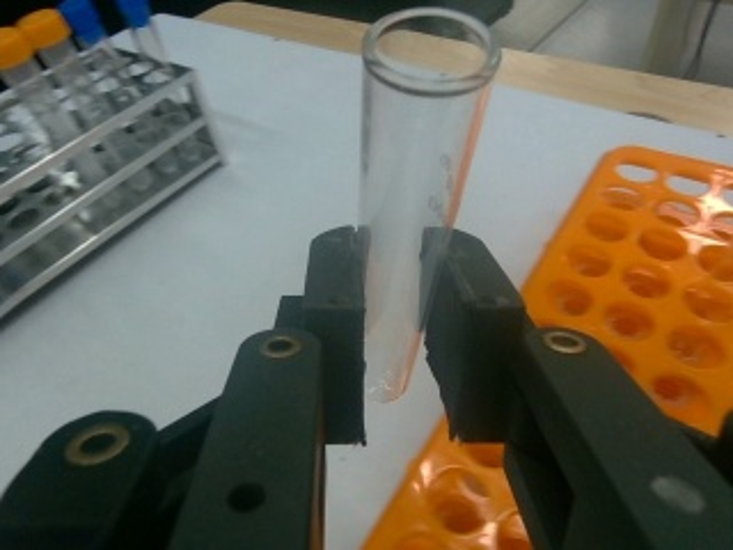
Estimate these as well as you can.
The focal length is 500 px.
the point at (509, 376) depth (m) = 0.080
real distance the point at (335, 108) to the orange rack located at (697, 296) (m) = 0.297
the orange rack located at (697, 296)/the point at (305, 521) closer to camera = point at (305, 521)
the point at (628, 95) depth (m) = 0.403
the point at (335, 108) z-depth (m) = 0.402
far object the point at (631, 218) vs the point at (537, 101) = point at (537, 101)
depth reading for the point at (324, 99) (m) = 0.413
